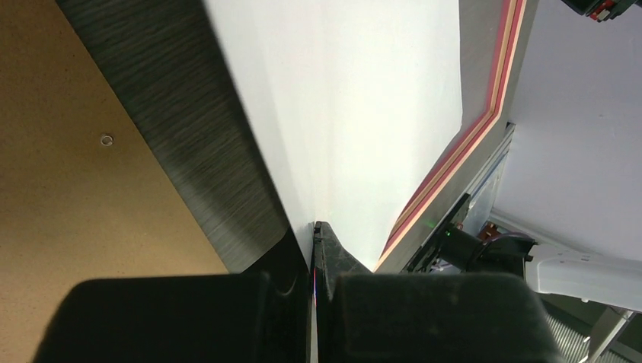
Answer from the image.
- depth at the white sheet @ (356, 113): 25.6cm
- camera depth of the spot at (118, 89): 13.3cm
- the spot at (532, 48) depth value: 56.6cm
